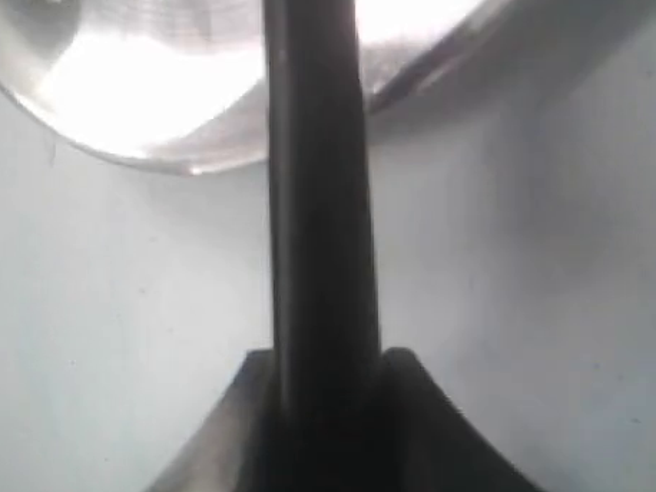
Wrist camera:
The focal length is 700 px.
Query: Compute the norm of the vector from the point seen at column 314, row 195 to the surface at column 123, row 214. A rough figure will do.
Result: 12 centimeters
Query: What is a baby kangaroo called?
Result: A joey
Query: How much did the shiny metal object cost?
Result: I can't tell its price from the photo.
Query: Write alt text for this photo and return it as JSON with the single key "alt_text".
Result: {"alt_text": "Blurry close-up of a long dark bar in front of a pale surface, with part of a shiny rounded metal object at the top."}
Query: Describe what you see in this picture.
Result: A long, dark bar runs down the middle of the view and meets a wider dark shape at the bottom. Behind it, a shiny metal object with a curved edge reflects bright light near the top. The surface behind is pale with a few small dark specks, and the image is rather blurry.
